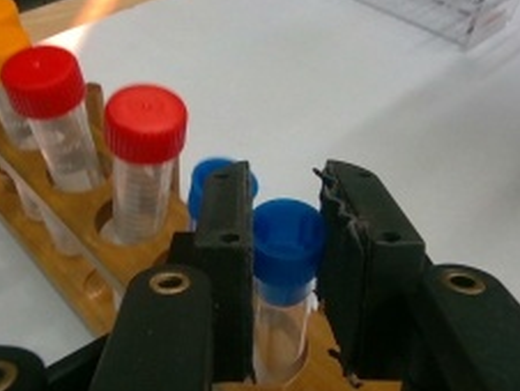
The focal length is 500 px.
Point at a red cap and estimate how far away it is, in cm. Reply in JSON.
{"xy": [146, 113], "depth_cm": 12.5}
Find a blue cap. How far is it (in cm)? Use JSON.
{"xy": [288, 224], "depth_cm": 9.5}
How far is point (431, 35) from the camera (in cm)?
42.7
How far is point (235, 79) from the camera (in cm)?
37.2
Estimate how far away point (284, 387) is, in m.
0.121
